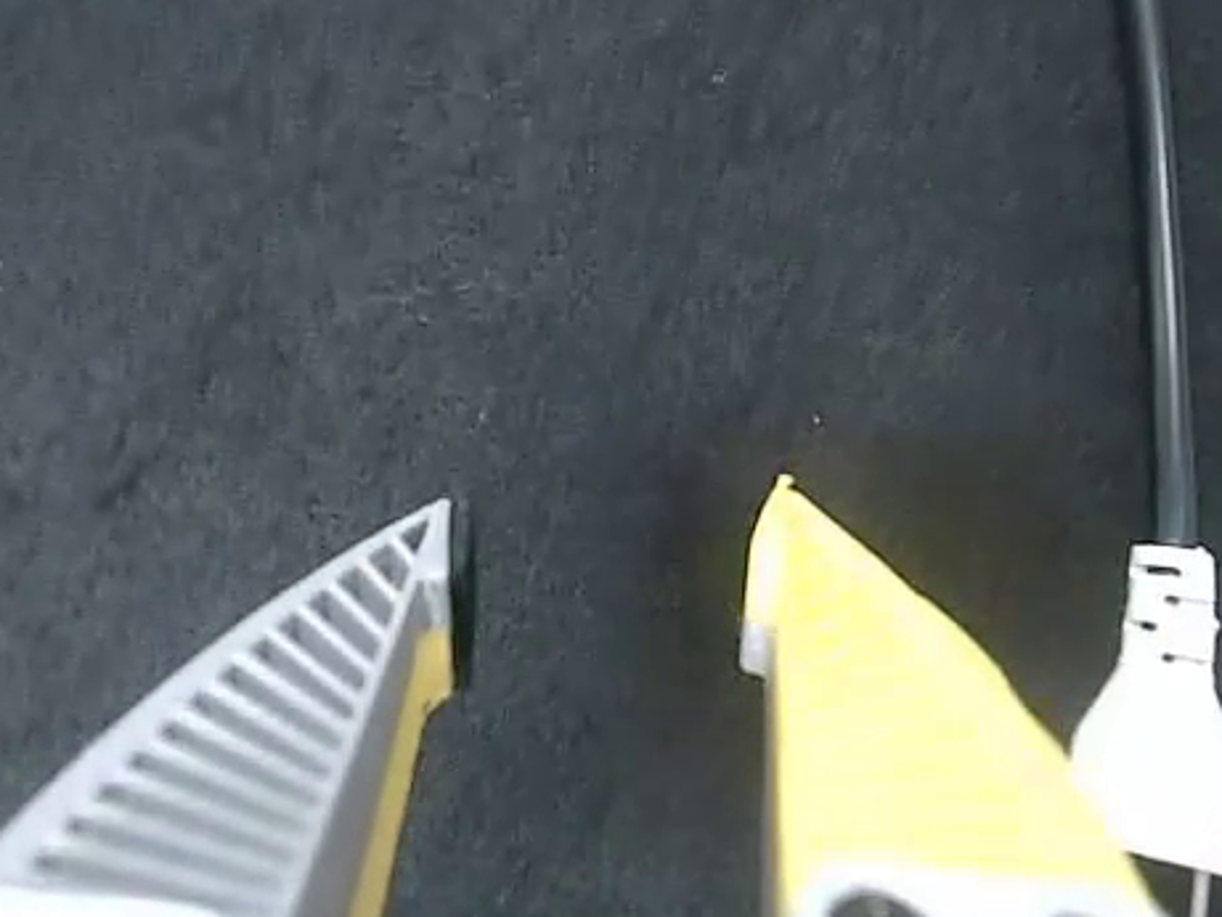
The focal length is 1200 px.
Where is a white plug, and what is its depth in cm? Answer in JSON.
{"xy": [1157, 759], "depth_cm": 14.5}
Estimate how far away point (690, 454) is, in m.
0.16
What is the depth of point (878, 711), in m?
0.10
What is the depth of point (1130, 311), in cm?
16.1
